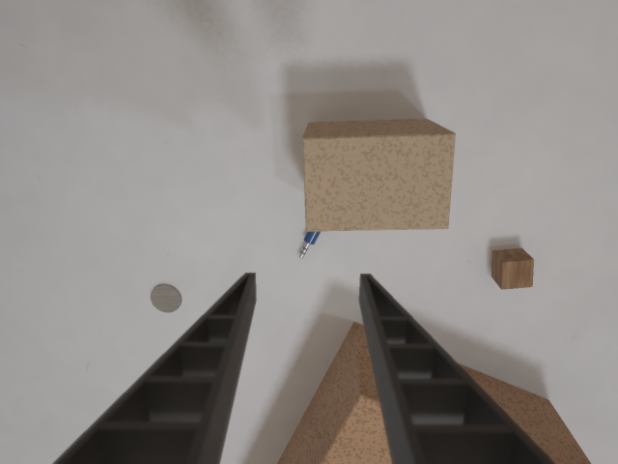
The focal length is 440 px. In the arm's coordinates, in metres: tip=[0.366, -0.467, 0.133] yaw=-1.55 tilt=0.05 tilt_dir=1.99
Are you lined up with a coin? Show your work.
Coin: at (166, 298)
Going straight down, the gripper lands at: (316, 206)
Gap right in the picture ≈ -0.114 m
Gap up in the picture ≈ -0.097 m
Picture right, in the arm's axes = (cos(yaw), sin(yaw)) = (cos(-1.55), sin(-1.55)) = (0.021, -1.000)
Picture up, in the arm's axes = (-sin(yaw), cos(yaw)) = (1.000, 0.021)
Move = gap right · picture right + gap up · picture up = -0.114 · (0.021, -1.000) + (-0.097) · (1.000, 0.021) = (-0.099, 0.112) m
Goal = tip + move = (0.366, -0.467) + (-0.099, 0.112) = (0.267, -0.355) m
Length of the move = √((-0.099)² + 0.112²) = 0.149 m
Lined up (within 0.02 m)? 0.149 ≥ 0.02, so no
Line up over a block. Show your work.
Block: at (512, 269)
Going straight down, the gripper lands at: (316, 206)
Gap right in the picture ≈ 0.130 m
Gap up in the picture ≈ -0.056 m
Picture right, in the arm's axes = (cos(yaw), sin(yaw)) = (cos(-1.55), sin(-1.55)) = (0.021, -1.000)
Picture up, in the arm's axes = (-sin(yaw), cos(yaw)) = (1.000, 0.021)
Move = gap right · picture right + gap up · picture up = 0.130 · (0.021, -1.000) + (-0.056) · (1.000, 0.021) = (-0.053, -0.131) m
Goal = tip + move = (0.366, -0.467) + (-0.053, -0.131) = (0.313, -0.598) m
Length of the move = √((-0.053)² + (-0.131)²) = 0.141 m
Lined up to begin with (within 0.02 m)? 0.141 ≥ 0.02, so no
